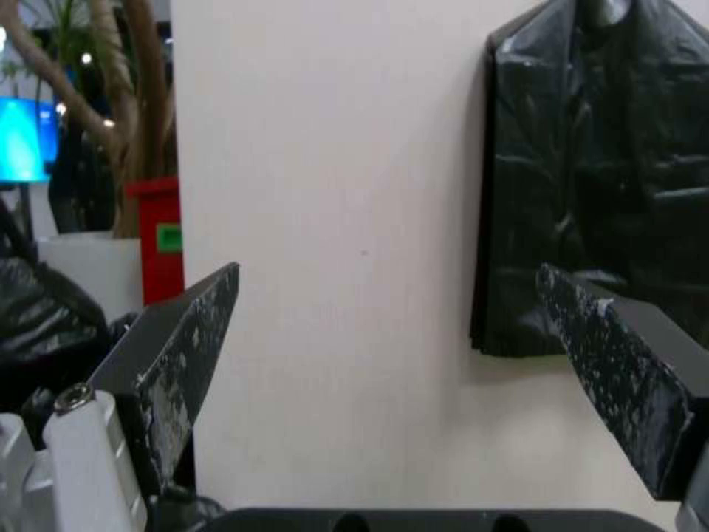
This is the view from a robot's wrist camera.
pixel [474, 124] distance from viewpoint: 19.0 inches
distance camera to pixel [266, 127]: 20.2 inches
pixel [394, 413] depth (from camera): 21.0 inches
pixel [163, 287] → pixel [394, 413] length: 18.9 inches
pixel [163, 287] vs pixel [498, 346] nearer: Pixel [498, 346]
